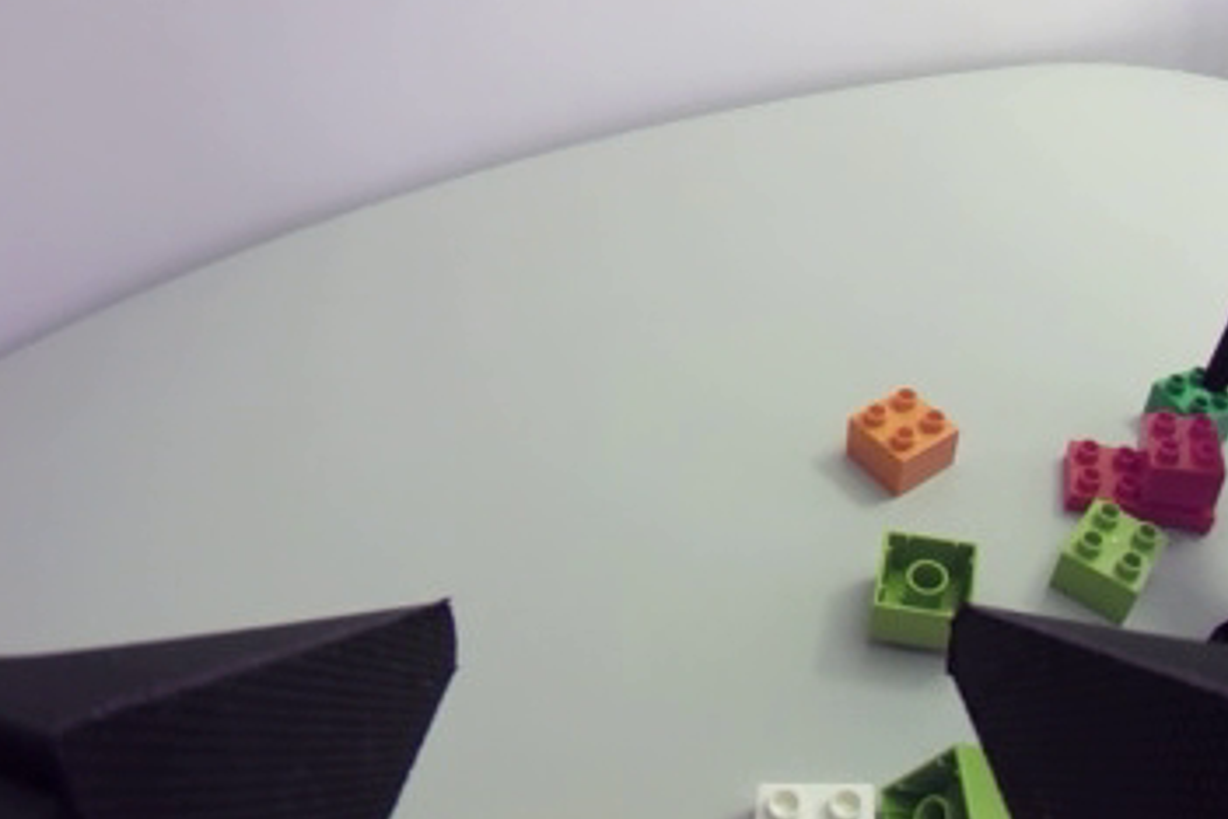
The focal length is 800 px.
[request] In a horizontally mirrored copy of this shot, the orange block at (900,439) sits on which side of the green brick at (1103,565), right or left? Format: JSON
[reply] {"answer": "right"}
[request] If you average the pixel positions of the green brick at (1103,565) and the orange block at (900,439), is the result to the right or left of the green brick at (1103,565)? Format: JSON
[reply] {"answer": "left"}
